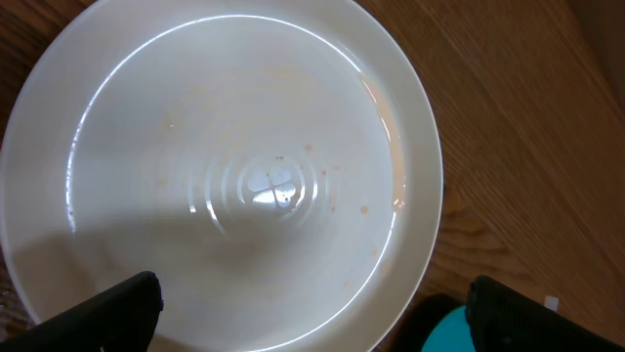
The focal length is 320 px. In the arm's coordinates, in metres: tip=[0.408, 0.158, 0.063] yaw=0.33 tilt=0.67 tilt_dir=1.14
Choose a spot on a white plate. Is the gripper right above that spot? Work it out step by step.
White plate: pixel (222, 150)
Where the gripper would land: (244, 247)
Gap right in the image ≈ -0.011 m
Gap up in the image ≈ 0.047 m
Image right, in the arm's axes = (cos(yaw), sin(yaw)) = (cos(0.33), sin(0.33)) = (0.946, 0.324)
Image up, in the arm's axes = (-sin(yaw), cos(yaw)) = (-0.324, 0.946)
Move = gap right × image right + gap up × image up = -0.011 × (0.946, 0.324) + 0.047 × (-0.324, 0.946) = (-0.026, 0.041) m
Goal = tip + move = (0.408, 0.158) + (-0.026, 0.041) = (0.382, 0.199) m
Length of the move = √((-0.026)² + 0.041²) = 0.049 m
Lined up (within 0.02 m)? 0.049 ≥ 0.02, so no
